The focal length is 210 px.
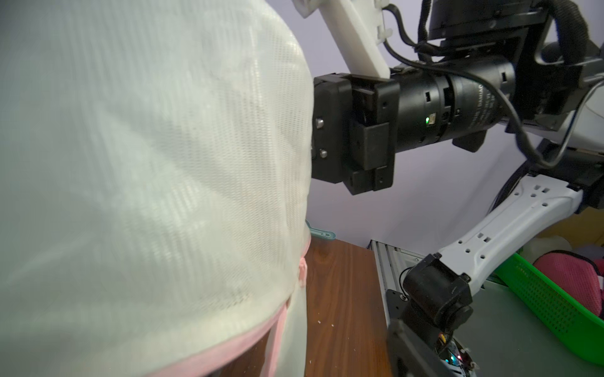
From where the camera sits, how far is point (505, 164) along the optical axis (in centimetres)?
51.5

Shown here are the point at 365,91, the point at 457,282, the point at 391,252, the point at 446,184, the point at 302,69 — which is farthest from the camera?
the point at 391,252

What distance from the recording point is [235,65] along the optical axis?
70 millimetres

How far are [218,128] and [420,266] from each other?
0.374 m

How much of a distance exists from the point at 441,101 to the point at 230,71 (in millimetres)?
155

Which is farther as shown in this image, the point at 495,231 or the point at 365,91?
the point at 495,231

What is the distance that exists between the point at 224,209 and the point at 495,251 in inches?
15.51

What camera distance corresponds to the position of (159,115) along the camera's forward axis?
0.184 ft

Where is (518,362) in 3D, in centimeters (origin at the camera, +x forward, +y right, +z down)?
(39.1, 40.3, 27.3)

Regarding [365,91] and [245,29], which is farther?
[365,91]

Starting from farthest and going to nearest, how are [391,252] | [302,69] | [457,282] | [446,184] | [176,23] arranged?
[391,252] > [446,184] > [457,282] > [302,69] > [176,23]

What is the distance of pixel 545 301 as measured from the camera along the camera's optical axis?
494mm

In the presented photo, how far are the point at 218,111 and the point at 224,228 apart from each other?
0.035 m

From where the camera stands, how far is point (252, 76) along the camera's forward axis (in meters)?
0.074

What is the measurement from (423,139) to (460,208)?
0.522 metres

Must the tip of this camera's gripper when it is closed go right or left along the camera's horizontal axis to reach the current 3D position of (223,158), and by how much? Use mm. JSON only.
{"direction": "left", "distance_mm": 26}

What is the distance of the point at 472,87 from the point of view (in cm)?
15.4

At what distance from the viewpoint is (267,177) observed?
83 millimetres

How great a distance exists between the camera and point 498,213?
334mm

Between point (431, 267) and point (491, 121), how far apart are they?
238 mm

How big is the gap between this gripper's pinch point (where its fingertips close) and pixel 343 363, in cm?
28.9

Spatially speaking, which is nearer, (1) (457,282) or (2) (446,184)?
(1) (457,282)

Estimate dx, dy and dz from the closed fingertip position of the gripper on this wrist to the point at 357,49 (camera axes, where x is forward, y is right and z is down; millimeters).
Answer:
(42, 35, -145)

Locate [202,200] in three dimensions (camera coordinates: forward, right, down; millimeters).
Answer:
(63, -30, -1)

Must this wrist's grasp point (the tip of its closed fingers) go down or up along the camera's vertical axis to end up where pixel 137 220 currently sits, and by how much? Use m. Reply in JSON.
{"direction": "up", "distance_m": 0.047}

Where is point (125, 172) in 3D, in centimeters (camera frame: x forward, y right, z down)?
(5.2, -4.4, -0.7)

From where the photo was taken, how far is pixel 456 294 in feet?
0.983
